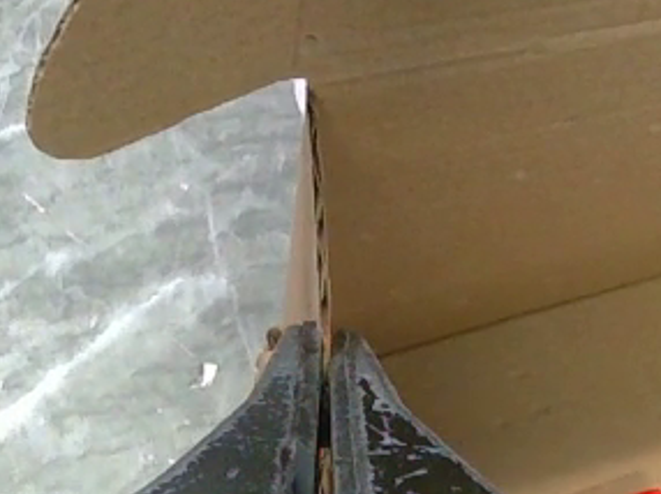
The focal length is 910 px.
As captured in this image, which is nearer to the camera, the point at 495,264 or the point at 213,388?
the point at 495,264

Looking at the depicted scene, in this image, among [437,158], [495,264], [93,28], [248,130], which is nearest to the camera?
[93,28]

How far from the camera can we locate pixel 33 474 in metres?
0.242

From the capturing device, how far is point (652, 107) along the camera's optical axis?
17.1 cm

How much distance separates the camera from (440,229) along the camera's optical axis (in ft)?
0.634

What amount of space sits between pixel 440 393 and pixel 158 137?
0.116m

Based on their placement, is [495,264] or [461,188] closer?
[461,188]

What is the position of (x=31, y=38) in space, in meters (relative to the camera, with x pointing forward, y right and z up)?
(0.286, -0.095, 0.066)

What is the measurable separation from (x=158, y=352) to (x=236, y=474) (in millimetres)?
172

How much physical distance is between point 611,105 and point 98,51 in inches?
3.80

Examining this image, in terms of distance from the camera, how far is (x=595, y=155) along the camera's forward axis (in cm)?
18.3

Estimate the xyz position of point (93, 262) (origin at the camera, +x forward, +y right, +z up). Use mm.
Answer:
(264, -69, -4)

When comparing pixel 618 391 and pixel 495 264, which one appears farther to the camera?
pixel 618 391

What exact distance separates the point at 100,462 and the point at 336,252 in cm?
10.3

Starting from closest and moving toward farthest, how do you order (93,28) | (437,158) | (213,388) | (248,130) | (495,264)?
(93,28)
(437,158)
(495,264)
(213,388)
(248,130)

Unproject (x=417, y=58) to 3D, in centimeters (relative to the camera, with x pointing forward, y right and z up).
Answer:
(13.5, 1.3, 2.8)

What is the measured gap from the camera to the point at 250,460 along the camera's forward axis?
94mm

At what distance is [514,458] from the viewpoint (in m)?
0.259

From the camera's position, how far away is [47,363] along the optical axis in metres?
0.252

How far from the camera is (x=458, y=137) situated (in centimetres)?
16.0

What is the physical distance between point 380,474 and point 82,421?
17.5 centimetres

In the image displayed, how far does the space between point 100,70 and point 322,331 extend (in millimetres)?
50

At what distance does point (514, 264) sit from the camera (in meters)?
0.228
